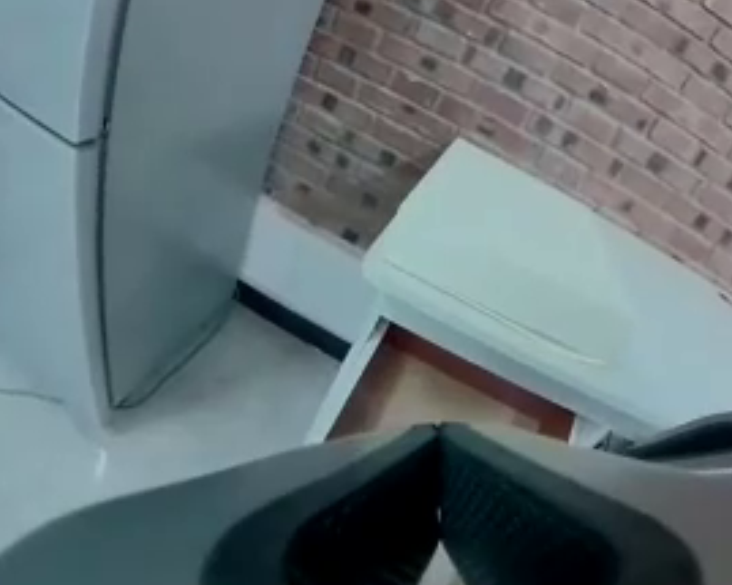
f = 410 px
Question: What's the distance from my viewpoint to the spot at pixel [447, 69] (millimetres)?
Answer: Roughly 783 millimetres from the viewpoint.

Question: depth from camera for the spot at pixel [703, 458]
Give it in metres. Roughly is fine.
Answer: It's 0.21 metres away.

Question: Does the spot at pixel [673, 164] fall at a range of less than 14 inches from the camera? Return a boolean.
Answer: false

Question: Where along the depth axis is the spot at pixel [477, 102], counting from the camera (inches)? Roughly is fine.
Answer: 31 inches, roughly.

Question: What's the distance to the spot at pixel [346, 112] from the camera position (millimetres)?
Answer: Estimated at 915 millimetres.

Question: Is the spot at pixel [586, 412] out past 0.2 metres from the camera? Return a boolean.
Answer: true

